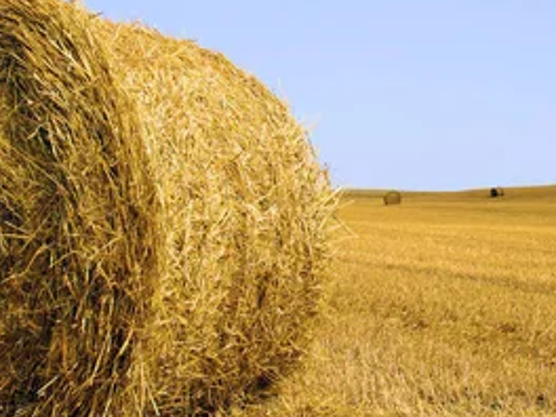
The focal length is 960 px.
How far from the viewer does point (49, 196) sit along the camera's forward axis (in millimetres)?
4342

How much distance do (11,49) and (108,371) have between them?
5.13 feet

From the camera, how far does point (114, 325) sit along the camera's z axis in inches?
169

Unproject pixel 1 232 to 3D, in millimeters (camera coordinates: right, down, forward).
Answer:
(-1266, 110, 4389)

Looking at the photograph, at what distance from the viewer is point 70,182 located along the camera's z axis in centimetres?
427

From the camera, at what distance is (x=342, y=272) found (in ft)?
40.0

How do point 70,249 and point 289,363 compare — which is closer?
point 70,249

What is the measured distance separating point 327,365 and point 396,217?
24718 millimetres

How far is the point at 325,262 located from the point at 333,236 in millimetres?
244

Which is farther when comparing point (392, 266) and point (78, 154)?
point (392, 266)

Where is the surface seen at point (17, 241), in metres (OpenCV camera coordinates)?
(-1.19, 0.15, 4.40)

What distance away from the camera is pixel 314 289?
5.74 m

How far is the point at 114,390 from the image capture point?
4334mm

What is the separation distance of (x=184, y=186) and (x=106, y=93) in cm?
61

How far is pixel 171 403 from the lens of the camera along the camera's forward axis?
4.92 meters

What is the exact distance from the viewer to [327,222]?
19.3 ft

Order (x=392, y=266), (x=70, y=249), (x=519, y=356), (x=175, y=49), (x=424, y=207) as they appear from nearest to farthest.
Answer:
(x=70, y=249) → (x=175, y=49) → (x=519, y=356) → (x=392, y=266) → (x=424, y=207)

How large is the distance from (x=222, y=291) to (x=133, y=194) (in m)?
0.93

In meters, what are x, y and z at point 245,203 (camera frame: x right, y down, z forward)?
(-0.17, -0.03, 5.09)

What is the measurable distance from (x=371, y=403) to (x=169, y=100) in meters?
2.11

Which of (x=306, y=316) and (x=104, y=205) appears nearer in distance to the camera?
(x=104, y=205)

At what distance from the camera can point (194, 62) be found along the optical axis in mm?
5407

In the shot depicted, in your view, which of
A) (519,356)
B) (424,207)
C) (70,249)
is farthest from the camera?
(424,207)
